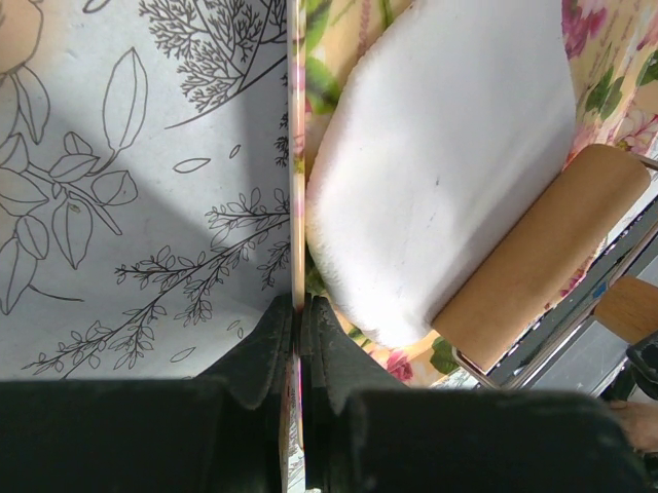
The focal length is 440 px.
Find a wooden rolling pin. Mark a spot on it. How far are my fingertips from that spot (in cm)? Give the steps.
Where the fingertips would meet: pixel (301, 307), depth ≈ 14.9 cm
Wooden rolling pin: pixel (551, 240), depth ≈ 18.2 cm
Forward = object depth − fingertip depth = 18.2 − 14.9 = 3.3 cm
Right of the fingertips ≈ 10.3 cm
Down from the fingertips ≈ -2.3 cm
Distance = √(forward² + right² + down²) = √(3.3² + 10.3² + (-2.3)²) = 11.1 cm
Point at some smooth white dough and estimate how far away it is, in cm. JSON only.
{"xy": [445, 144], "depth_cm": 13.7}
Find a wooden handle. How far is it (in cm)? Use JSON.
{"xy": [636, 308], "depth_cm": 15.2}
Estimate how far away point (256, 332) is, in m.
0.105
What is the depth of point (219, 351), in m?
0.146
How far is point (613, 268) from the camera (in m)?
0.370
